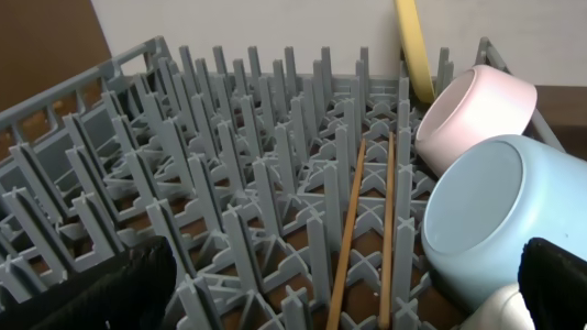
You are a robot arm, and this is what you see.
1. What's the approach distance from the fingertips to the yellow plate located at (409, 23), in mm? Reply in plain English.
The approach depth from the fingertips to the yellow plate located at (409, 23) is about 330 mm.
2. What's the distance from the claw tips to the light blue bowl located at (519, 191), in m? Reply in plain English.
Measured at the fingertips, my distance to the light blue bowl located at (519, 191) is 0.134 m.
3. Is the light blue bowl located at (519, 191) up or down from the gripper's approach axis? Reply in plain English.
To aim directly at the light blue bowl located at (519, 191), the end effector must shift, in its own frame, down.
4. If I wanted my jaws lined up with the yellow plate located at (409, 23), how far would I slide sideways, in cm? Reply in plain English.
Seen from the wrist camera, the yellow plate located at (409, 23) is offset from the fingertips by 7.2 cm right.
